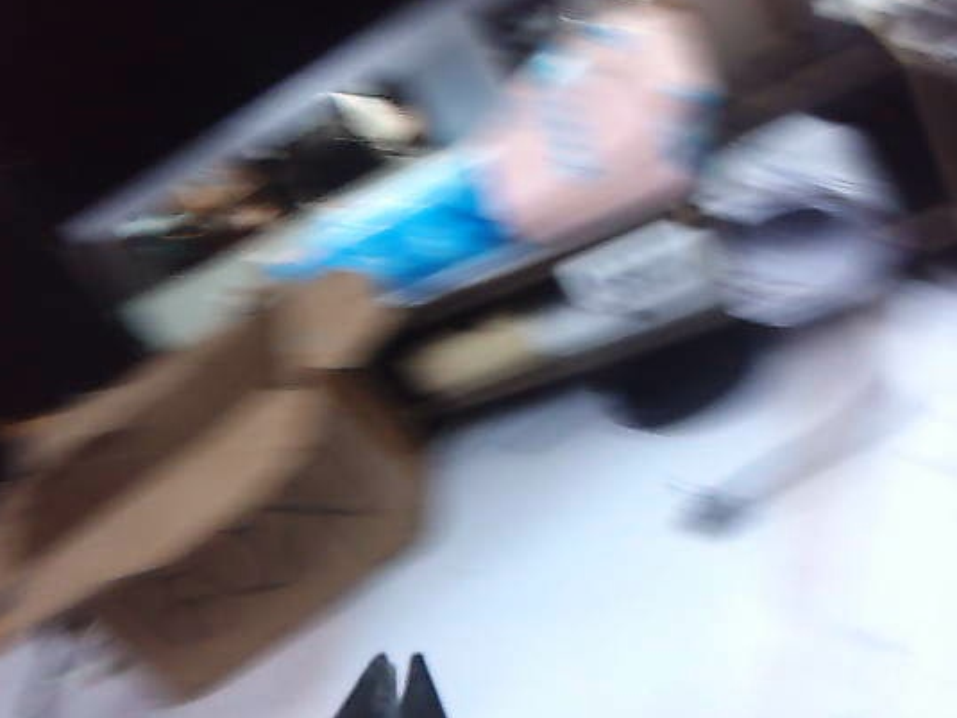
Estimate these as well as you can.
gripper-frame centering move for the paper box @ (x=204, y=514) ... Left by 12.3 cm and down by 18.0 cm
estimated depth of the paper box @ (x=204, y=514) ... 37.5 cm
